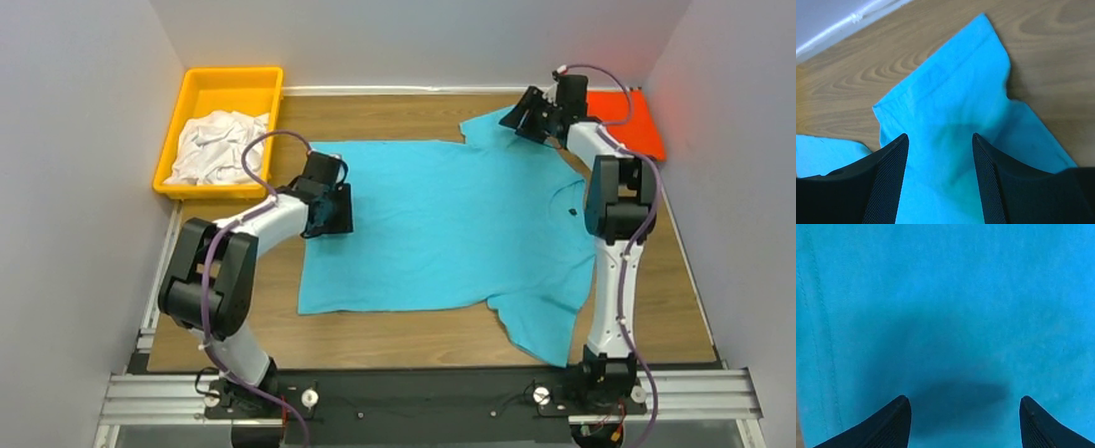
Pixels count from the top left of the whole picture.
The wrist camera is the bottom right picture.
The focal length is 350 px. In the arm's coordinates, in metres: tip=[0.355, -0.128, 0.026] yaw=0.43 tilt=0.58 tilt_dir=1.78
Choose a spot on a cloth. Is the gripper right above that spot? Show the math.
Cloth: at (1047, 276)
Where the gripper would land: (960, 394)
Error right in the picture ~ 0.037 m
Error up in the picture ~ 0.052 m
Picture right, in the arm's axes = (cos(yaw), sin(yaw)) = (cos(0.43), sin(0.43)) = (0.909, 0.417)
Picture up, in the arm's axes = (-sin(yaw), cos(yaw)) = (-0.417, 0.909)
Move = error right * picture right + error up * picture up = 0.037 * (0.909, 0.417) + 0.052 * (-0.417, 0.909) = (0.012, 0.063) m
Goal = tip + move = (0.355, -0.128) + (0.012, 0.063) = (0.367, -0.065) m
Length of the move = sqrt(0.012**2 + 0.063**2) = 0.064 m
Lined up (within 0.02 m)? 0.064 >= 0.02, so no
